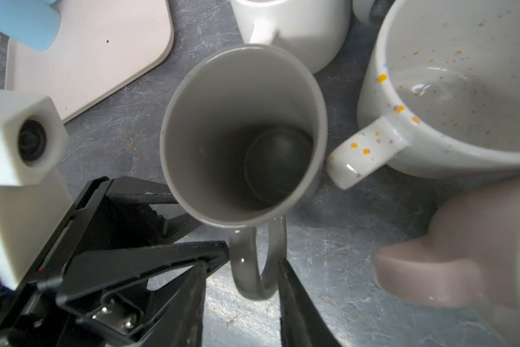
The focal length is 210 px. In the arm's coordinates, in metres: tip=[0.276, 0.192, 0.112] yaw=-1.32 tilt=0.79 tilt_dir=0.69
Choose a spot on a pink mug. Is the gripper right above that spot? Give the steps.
Pink mug: pixel (467, 259)
Going straight down, the gripper lands at: (242, 271)
Error right in the image ≈ 0.088 m
Error up in the image ≈ 0.007 m
Image right, in the arm's axes = (cos(yaw), sin(yaw)) = (cos(-1.32), sin(-1.32)) = (0.248, -0.969)
Image up, in the arm's axes = (-sin(yaw), cos(yaw)) = (0.969, 0.248)
Move = error right · image right + error up · image up = 0.088 · (0.248, -0.969) + 0.007 · (0.969, 0.248) = (0.029, -0.084) m
New position = tip + move = (0.276, 0.192) + (0.029, -0.084) = (0.305, 0.108) m
Length of the move = √(0.029² + (-0.084)²) = 0.089 m
Lined up (within 0.02 m)? 0.089 ≥ 0.02, so no
